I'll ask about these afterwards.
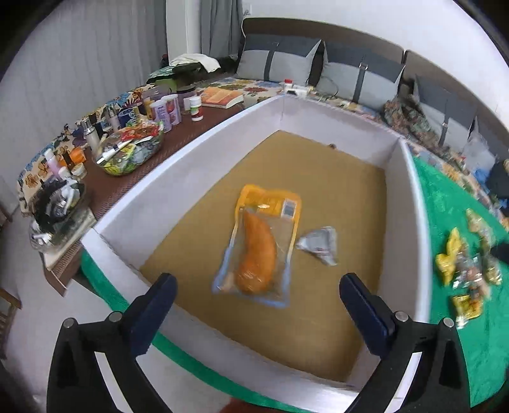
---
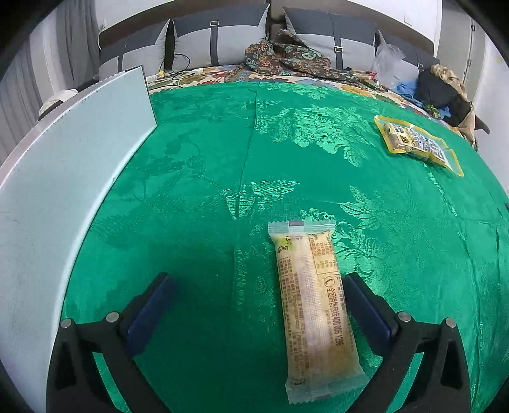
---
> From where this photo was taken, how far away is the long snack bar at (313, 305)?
Approximately 9.1 cm
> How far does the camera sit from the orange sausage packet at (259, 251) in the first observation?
Approximately 22.1 cm
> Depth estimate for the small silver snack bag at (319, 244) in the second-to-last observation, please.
Approximately 23.7 cm
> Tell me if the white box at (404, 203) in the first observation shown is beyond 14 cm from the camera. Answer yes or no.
Yes
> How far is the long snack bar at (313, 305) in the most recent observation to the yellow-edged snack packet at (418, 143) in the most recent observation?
Approximately 25.1 cm
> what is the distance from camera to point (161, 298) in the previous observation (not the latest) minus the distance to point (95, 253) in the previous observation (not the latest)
Approximately -4.5 cm
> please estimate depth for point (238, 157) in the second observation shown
Approximately 18.0 cm
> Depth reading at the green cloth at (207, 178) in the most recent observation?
Approximately 16.4 cm
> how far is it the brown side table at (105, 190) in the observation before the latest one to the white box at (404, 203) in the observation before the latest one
Approximately 66.6 cm
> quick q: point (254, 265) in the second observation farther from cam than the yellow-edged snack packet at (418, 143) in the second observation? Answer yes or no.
No
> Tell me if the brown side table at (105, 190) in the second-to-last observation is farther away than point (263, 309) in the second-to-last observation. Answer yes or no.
Yes
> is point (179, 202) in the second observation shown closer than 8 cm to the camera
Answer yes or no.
No
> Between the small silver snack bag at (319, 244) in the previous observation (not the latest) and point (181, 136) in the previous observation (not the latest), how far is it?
Approximately 58.6 cm
